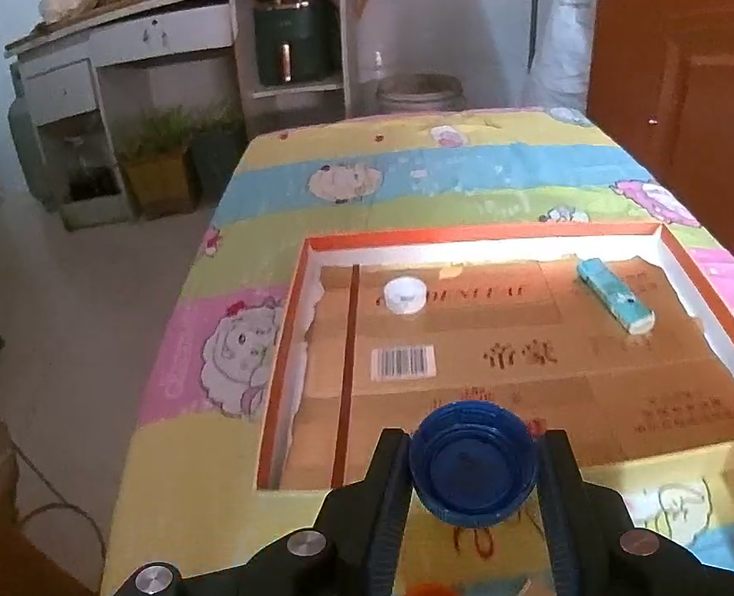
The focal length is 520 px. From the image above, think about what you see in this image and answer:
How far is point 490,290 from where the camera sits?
38.4 cm

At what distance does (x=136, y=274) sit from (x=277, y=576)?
1.602m

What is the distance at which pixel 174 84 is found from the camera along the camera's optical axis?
1715 mm

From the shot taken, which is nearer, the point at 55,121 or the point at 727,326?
the point at 727,326

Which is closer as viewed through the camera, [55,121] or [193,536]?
[193,536]

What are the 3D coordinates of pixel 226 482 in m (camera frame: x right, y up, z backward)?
(-0.085, -0.104, -0.279)

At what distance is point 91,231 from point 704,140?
193.4cm

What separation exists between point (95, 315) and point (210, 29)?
880 mm

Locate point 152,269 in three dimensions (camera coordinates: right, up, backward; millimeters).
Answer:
(-672, 87, -1513)

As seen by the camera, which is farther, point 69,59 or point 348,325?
point 69,59

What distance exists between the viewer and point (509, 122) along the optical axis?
67.6 cm

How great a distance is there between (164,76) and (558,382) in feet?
6.134

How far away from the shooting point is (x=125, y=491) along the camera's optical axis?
281 mm

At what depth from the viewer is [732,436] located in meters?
0.235

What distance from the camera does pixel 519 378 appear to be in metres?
0.308

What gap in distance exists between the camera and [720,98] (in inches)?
20.98

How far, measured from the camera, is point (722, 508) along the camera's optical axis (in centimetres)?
21.4

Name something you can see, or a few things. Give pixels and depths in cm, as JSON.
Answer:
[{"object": "light blue rectangular case", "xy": [615, 295], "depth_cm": 34.5}, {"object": "colourful cartoon cloth", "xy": [404, 173], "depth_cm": 56.5}, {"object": "kitchen counter", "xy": [178, 14], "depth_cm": 129.1}, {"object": "white cap", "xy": [404, 295], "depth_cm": 37.2}, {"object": "shallow orange-rimmed box", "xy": [286, 341], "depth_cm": 33.1}, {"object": "blue bottle cap", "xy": [475, 464], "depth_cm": 11.2}]
